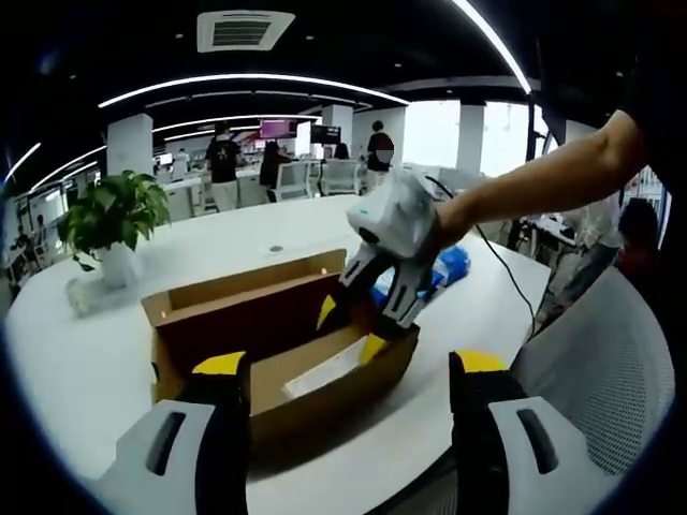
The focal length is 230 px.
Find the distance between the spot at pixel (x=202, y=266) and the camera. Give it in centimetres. Its depth is about 50 centimetres.
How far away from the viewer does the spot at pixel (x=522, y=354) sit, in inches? That's 11 inches.
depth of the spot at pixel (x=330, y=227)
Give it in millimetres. About 798 millimetres.
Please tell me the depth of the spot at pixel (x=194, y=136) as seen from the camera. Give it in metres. Around 4.69 metres.
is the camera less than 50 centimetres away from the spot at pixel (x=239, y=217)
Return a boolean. false
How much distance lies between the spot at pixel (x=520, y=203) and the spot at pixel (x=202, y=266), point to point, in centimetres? About 67 centimetres apart.
